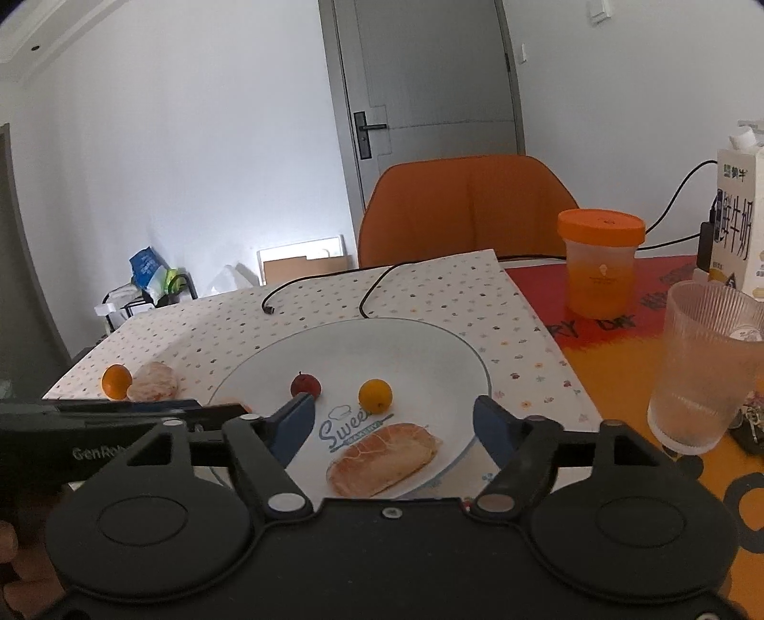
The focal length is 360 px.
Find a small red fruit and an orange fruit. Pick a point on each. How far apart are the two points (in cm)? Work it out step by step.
Small red fruit: pixel (311, 382), depth ≈ 28.5 cm
Orange fruit: pixel (375, 395), depth ≈ 25.9 cm
Offset across the image ≈ 5.4 cm
Depth offset = 28.5 − 25.9 = 2.6 cm
Total distance = √(offset across the image² + depth offset²) = √(5.4² + 2.6²) = 6.0 cm
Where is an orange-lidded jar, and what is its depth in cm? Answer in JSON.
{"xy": [603, 240], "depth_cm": 30.3}
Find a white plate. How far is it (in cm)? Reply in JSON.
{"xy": [436, 375], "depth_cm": 27.7}
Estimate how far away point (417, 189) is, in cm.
71.9
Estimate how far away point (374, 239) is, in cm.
69.6
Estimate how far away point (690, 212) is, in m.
0.58
